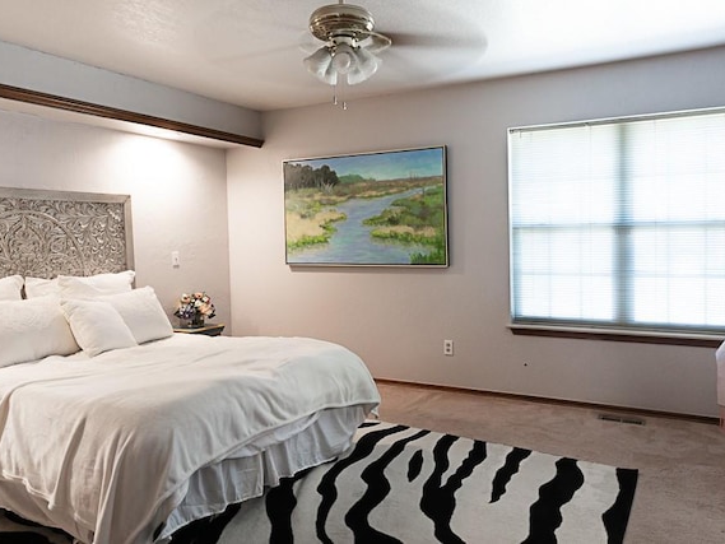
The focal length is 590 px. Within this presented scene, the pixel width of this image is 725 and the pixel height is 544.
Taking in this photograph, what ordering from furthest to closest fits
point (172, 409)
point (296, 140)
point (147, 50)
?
point (296, 140), point (147, 50), point (172, 409)

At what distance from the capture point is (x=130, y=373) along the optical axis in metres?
2.93

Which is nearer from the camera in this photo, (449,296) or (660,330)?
(660,330)

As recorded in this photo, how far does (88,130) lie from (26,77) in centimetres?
75

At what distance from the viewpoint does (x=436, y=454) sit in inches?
136

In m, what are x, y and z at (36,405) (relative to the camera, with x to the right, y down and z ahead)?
(-1.41, 0.58, 2.58)

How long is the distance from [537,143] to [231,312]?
3272mm

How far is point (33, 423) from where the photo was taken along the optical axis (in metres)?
2.55

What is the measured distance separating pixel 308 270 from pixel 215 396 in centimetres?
292

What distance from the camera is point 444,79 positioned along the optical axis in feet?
14.7

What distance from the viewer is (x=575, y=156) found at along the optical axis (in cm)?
427

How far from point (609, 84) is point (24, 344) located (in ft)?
13.3

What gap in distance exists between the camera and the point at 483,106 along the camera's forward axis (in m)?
4.58

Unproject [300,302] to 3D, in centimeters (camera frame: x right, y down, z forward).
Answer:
(-58, 28, 553)

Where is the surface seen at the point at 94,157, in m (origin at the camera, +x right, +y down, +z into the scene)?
(-2.00, -0.86, 4.47)

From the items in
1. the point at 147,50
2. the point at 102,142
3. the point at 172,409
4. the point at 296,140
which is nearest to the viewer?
the point at 172,409

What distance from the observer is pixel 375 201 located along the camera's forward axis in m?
5.05

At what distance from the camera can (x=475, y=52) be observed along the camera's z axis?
3851mm

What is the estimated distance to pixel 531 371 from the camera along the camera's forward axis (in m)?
4.52

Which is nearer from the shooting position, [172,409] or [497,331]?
[172,409]

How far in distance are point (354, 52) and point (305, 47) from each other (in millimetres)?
270

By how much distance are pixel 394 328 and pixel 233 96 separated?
237 centimetres

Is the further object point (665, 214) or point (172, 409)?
point (665, 214)
